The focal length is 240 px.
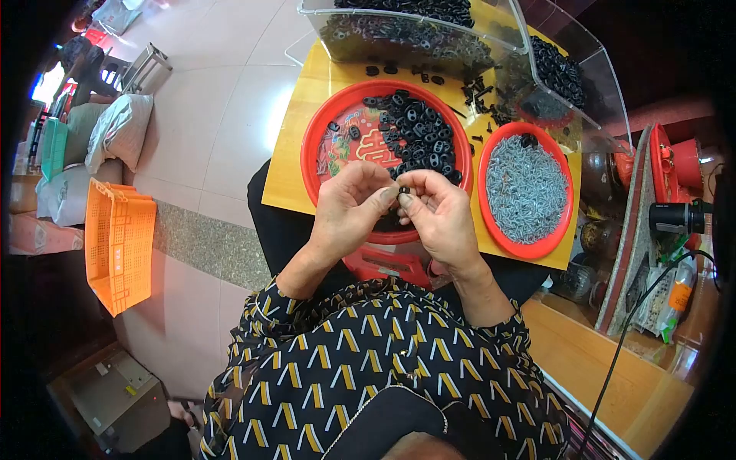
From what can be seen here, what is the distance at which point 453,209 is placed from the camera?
0.22 metres

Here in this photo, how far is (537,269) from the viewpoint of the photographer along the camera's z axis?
1.309 ft

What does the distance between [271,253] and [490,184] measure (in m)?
0.39

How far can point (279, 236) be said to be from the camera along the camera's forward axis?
1.288ft

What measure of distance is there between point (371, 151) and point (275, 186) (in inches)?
6.07

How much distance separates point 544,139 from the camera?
1.070 ft

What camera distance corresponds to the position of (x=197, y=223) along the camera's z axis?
84.3 cm

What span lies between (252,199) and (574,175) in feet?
2.11

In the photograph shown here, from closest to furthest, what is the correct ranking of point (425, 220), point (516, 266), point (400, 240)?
1. point (425, 220)
2. point (400, 240)
3. point (516, 266)

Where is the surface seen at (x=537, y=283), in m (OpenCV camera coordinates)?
(0.359, 0.121, 0.409)

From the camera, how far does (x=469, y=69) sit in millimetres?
322

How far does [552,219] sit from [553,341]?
43.8 centimetres

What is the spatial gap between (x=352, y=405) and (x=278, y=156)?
13.32 inches

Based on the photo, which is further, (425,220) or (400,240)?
(400,240)

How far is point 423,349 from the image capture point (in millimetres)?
213

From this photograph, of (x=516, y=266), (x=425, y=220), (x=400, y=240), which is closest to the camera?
(x=425, y=220)

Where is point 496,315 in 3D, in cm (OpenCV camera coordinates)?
(16.6, 11.7, 26.7)

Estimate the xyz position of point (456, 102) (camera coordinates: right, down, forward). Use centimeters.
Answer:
(14.0, -20.7, 33.2)

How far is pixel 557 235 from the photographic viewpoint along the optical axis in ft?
1.14

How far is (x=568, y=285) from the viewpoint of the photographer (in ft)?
2.42

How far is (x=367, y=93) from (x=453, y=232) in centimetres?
25.5
